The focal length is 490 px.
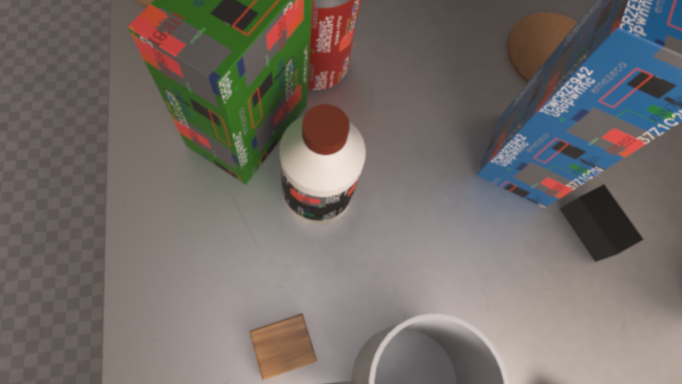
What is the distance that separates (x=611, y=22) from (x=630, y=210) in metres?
0.239

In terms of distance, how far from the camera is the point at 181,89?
0.311m

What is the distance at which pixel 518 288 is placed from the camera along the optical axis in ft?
1.353

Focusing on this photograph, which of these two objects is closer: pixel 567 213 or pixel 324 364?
pixel 324 364

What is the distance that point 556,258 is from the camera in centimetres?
42.4

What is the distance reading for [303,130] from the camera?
11.96 inches

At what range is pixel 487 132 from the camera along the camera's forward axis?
18.08 inches

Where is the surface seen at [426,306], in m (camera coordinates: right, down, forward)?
(0.069, 0.093, 0.401)

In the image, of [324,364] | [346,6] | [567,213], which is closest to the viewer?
[346,6]

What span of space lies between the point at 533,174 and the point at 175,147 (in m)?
0.303

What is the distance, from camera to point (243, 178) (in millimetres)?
406

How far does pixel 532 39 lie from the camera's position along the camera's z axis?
0.495 m

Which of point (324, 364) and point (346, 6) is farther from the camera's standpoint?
point (324, 364)

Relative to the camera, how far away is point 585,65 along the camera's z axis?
0.279 meters

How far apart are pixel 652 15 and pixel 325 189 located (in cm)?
20.7

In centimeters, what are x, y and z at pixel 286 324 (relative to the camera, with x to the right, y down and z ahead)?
(-4.1, 9.8, 36.4)

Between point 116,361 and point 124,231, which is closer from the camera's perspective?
point 116,361

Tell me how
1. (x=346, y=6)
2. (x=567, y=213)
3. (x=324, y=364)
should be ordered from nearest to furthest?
(x=346, y=6), (x=324, y=364), (x=567, y=213)

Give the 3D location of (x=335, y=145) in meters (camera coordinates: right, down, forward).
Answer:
(-0.004, -0.029, 0.303)

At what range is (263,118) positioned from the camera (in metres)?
0.365

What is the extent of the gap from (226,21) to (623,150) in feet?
0.873

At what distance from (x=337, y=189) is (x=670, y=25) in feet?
0.681

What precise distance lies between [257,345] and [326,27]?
24.2 centimetres
